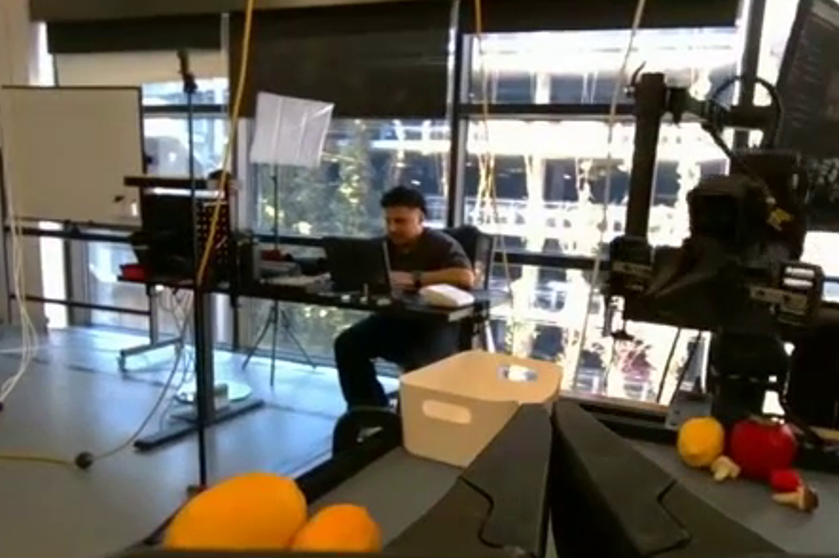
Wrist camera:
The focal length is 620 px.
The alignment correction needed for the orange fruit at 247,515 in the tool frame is 7 in to the left and 8 in down.
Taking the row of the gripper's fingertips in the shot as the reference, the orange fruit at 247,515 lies below it.
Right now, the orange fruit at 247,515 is 14 in from the gripper tips.
